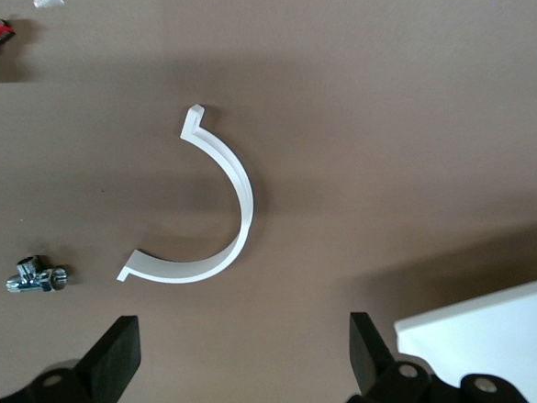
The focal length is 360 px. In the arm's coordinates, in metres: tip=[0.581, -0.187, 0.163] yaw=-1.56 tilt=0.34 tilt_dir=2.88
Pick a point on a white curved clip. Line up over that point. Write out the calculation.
White curved clip: pixel (246, 205)
Spot straight below the gripper: (274, 178)
Error right in the image ≈ -0.023 m
Error up in the image ≈ -0.018 m
Image right, in the arm's axes = (cos(yaw), sin(yaw)) = (cos(-1.56), sin(-1.56)) = (0.011, -1.000)
Image up, in the arm's axes = (-sin(yaw), cos(yaw)) = (1.000, 0.011)
Move = error right * image right + error up * image up = -0.023 * (0.011, -1.000) + (-0.018) * (1.000, 0.011) = (-0.018, 0.023) m
Goal = tip + move = (0.581, -0.187) + (-0.018, 0.023) = (0.563, -0.164) m
Distance to move = sqrt((-0.018)^2 + 0.023^2) = 0.029 m
Lined up before the move (within 0.02 m)? 0.029 >= 0.02, so no
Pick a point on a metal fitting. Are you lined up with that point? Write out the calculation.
Metal fitting: pixel (35, 274)
Spot straight below the gripper: (274, 178)
Error right in the image ≈ -0.252 m
Error up in the image ≈ -0.107 m
Image right, in the arm's axes = (cos(yaw), sin(yaw)) = (cos(-1.56), sin(-1.56)) = (0.011, -1.000)
Image up, in the arm's axes = (-sin(yaw), cos(yaw)) = (1.000, 0.011)
Move = error right * image right + error up * image up = -0.252 * (0.011, -1.000) + (-0.107) * (1.000, 0.011) = (-0.110, 0.251) m
Goal = tip + move = (0.581, -0.187) + (-0.110, 0.251) = (0.471, 0.064) m
Distance to move = sqrt((-0.110)^2 + 0.251^2) = 0.274 m
Lined up (within 0.02 m)? 0.274 >= 0.02, so no
